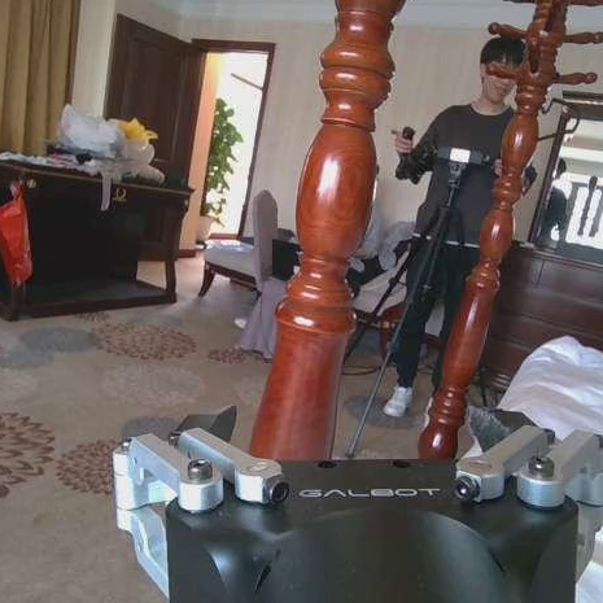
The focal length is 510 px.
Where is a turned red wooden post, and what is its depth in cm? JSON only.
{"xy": [317, 320], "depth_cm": 53.2}
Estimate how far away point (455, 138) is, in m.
2.203
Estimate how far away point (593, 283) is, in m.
2.913
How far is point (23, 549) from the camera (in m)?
1.207
